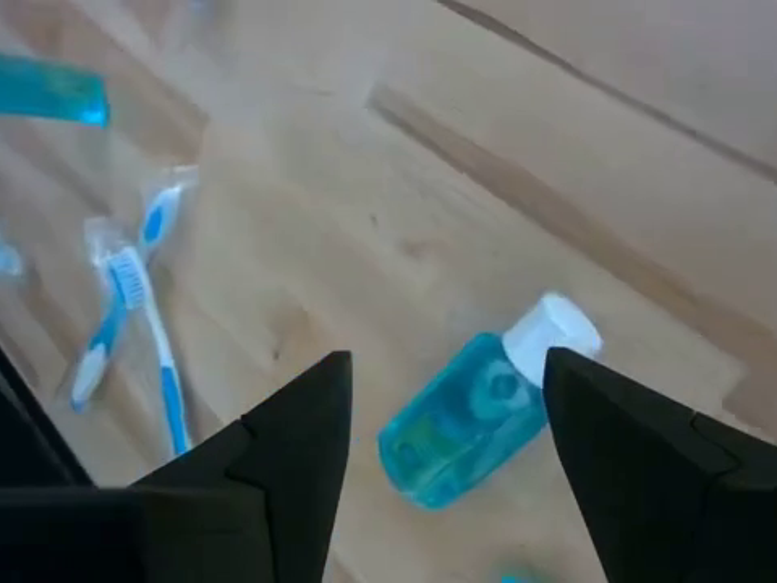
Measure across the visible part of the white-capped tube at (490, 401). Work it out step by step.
Real size ≈ 3.8 cm
Edge pixels: (450, 361), (530, 441)
Apparent size = √((530 − 450)² + (441 − 361)²) = 113 px
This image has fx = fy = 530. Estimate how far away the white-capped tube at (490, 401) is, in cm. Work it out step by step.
Distance from the camera = focal length × real size / apparent size = 530 × 3.8 / 113 = 17.8 cm
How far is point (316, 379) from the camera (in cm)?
8.9
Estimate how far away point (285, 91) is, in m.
0.221
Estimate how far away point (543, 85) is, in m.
0.165
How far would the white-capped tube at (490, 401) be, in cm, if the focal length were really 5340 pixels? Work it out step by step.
Distance from the camera = focal length × real size / apparent size = 5340 × 3.8 / 113 = 179.6 cm
